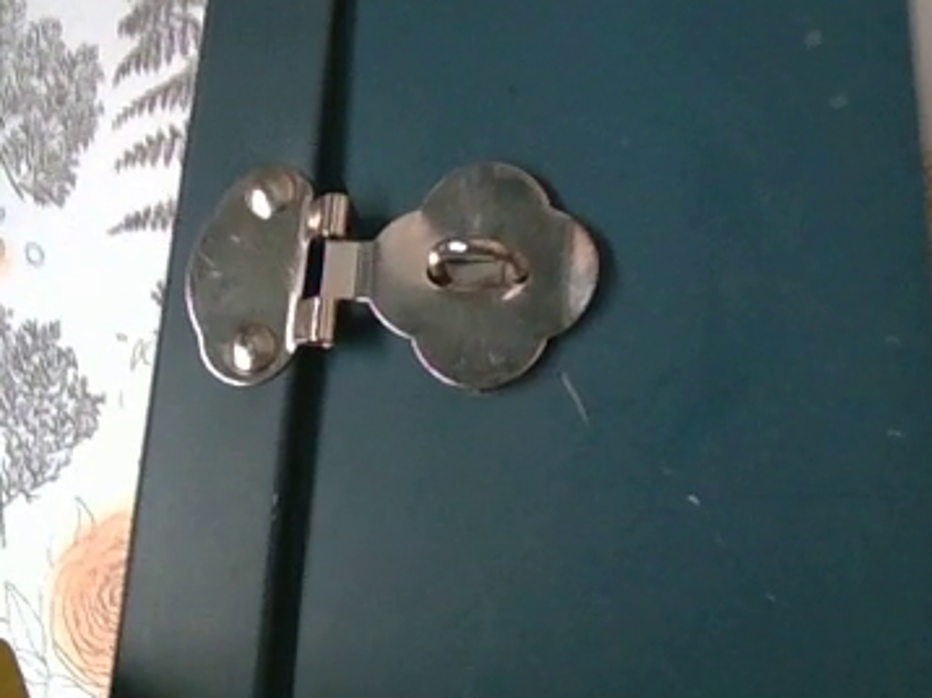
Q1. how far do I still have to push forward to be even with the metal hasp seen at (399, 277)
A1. That'd be 0.8 in.

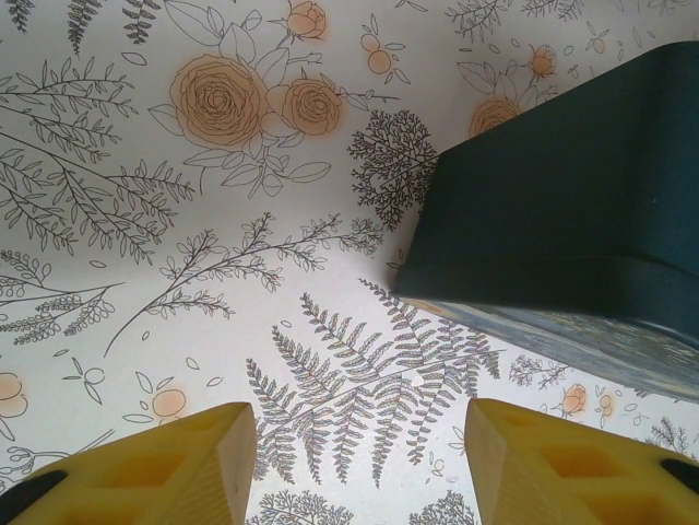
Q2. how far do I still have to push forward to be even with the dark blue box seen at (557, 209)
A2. That'd be 1.8 in.

